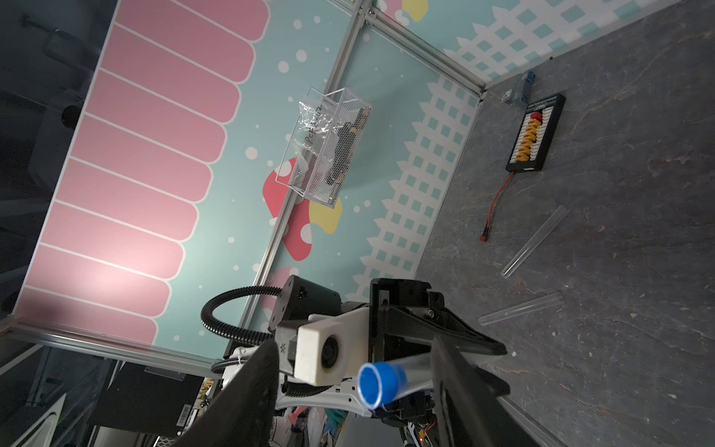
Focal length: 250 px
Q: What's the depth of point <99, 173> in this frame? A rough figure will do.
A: about 0.61 metres
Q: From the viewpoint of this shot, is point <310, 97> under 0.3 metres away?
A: no
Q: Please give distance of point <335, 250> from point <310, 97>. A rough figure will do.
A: about 0.40 metres
